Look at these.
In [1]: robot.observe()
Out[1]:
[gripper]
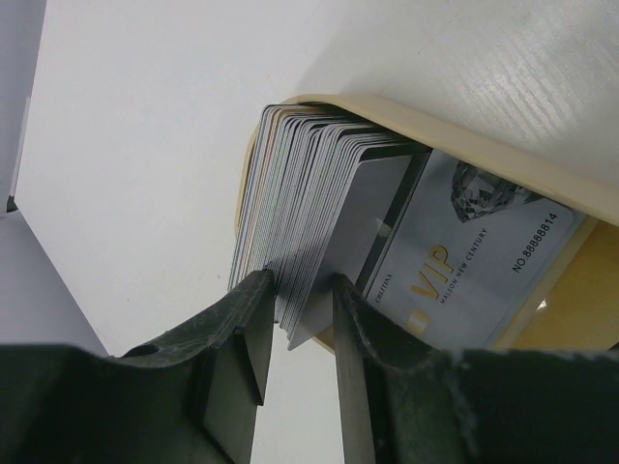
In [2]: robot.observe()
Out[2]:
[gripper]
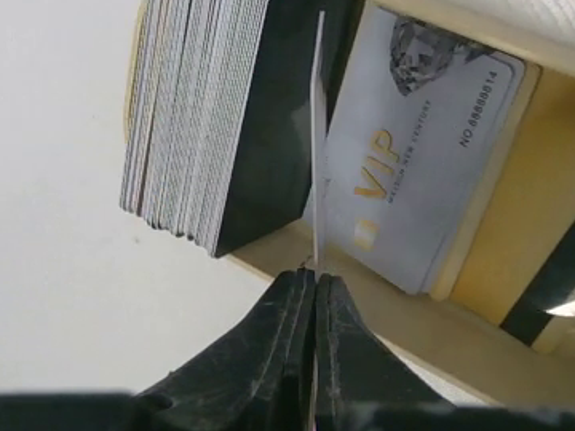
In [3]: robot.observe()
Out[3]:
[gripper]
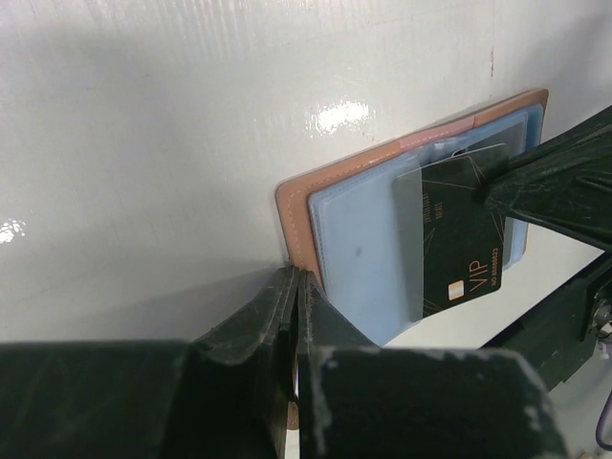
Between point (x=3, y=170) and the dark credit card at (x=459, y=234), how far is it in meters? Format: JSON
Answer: {"value_m": 0.171}
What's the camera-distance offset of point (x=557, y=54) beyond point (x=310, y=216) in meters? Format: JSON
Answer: {"value_m": 0.052}
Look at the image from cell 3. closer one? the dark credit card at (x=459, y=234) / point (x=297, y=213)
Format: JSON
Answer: {"value": "point (x=297, y=213)"}
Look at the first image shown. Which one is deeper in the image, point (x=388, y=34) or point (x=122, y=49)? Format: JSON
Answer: {"value": "point (x=122, y=49)"}
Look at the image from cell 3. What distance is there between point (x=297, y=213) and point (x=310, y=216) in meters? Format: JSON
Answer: {"value_m": 0.005}
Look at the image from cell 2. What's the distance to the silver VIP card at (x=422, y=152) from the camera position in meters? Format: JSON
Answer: {"value_m": 0.197}
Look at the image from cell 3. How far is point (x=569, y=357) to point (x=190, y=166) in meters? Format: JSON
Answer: {"value_m": 0.422}
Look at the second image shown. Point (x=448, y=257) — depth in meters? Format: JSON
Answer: {"value_m": 0.208}
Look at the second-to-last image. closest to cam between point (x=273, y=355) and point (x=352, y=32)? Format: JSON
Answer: {"value": "point (x=273, y=355)"}
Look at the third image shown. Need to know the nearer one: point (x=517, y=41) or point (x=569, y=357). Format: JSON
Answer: {"value": "point (x=517, y=41)"}
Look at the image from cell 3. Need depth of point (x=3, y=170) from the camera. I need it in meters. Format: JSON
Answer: {"value_m": 0.093}
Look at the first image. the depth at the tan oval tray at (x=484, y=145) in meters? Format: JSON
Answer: {"value_m": 0.132}
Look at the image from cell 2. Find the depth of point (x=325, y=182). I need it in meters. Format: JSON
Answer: {"value_m": 0.221}
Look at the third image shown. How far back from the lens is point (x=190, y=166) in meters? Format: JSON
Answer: {"value_m": 0.117}
